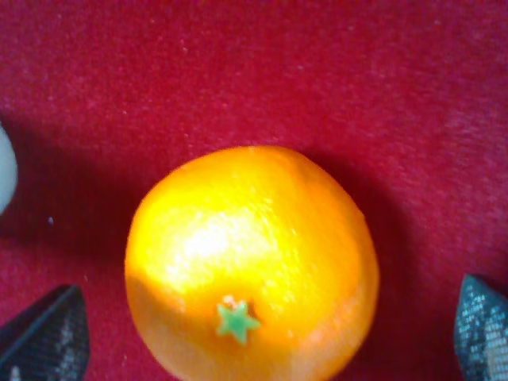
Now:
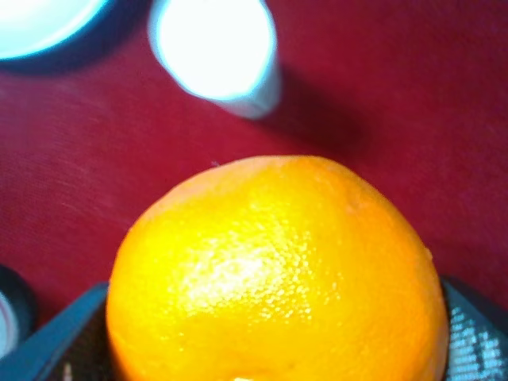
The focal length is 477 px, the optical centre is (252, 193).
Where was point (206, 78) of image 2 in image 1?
out of view
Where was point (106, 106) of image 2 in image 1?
out of view
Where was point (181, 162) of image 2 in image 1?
out of view
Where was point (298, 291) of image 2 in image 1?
moved
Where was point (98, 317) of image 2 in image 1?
on the gripper
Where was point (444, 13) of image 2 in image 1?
out of view
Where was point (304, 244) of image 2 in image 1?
moved
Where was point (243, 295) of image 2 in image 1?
moved
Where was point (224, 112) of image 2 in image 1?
out of view
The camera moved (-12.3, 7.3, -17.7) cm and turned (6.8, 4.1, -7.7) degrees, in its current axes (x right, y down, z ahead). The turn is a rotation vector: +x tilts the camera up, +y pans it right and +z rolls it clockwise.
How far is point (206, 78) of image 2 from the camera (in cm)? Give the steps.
In image 1: out of view, so can't triangulate
Depth by eye ≈ 19.3 cm
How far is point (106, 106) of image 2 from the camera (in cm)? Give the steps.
In image 1: out of view, so can't triangulate
Depth by eye ≈ 36.0 cm
